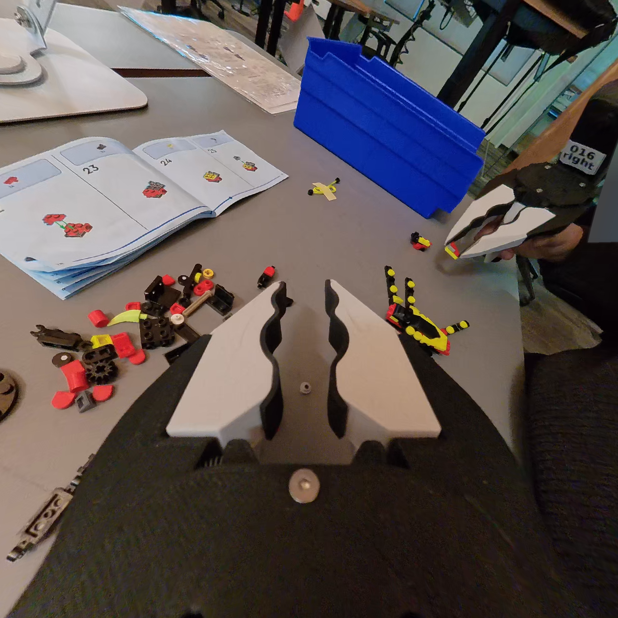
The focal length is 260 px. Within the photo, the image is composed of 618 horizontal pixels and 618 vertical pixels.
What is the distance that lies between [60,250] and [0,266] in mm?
29

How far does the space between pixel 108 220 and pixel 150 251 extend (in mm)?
32

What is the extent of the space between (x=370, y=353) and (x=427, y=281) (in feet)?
0.87

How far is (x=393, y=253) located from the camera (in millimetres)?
322

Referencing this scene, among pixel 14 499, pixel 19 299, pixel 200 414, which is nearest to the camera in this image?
pixel 200 414

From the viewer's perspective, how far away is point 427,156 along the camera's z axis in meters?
0.35

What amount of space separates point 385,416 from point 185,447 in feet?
0.16

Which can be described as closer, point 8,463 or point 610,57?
point 8,463

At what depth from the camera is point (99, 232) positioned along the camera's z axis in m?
0.18

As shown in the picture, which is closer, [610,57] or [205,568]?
[205,568]

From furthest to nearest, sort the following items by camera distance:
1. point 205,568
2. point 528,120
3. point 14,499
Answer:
point 528,120 → point 14,499 → point 205,568

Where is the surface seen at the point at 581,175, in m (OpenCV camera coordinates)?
(0.299, -0.146, 0.284)

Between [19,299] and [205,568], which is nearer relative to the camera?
[205,568]

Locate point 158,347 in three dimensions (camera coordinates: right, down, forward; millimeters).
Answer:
(-93, 24, 160)

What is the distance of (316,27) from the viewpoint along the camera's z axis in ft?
7.63

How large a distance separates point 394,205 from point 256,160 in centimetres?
21.2

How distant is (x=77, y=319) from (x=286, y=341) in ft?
0.42

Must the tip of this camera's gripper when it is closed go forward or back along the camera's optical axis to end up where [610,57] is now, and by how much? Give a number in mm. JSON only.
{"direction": "forward", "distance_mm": 3002}

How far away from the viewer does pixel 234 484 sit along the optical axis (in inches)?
1.98

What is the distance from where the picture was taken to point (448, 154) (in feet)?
1.12

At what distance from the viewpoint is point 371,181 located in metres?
0.42

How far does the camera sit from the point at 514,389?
0.27 m

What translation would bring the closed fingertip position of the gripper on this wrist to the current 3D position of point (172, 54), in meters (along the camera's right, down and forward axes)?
(-0.208, -0.374, 0.243)

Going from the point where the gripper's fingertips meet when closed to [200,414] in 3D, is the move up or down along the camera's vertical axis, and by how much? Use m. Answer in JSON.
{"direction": "down", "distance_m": 0.042}

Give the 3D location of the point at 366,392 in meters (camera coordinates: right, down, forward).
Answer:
(0.016, 0.024, 0.073)

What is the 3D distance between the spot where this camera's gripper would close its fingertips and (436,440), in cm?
10.6

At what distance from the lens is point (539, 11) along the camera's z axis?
1015 millimetres
